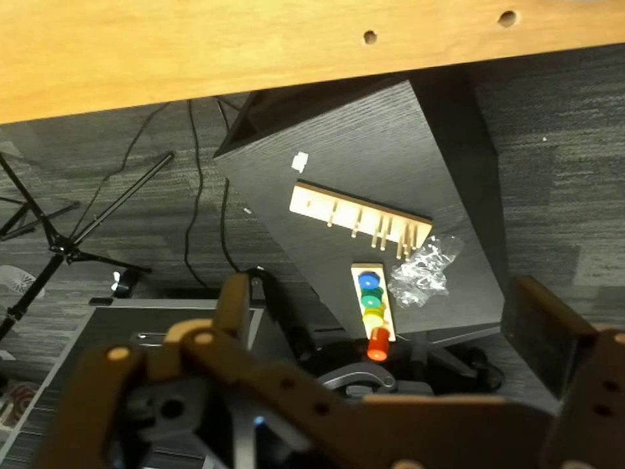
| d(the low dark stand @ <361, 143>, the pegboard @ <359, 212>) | 11.4 centimetres |
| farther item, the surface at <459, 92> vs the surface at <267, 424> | the surface at <459, 92> |
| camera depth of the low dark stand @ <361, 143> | 65.6 centimetres |
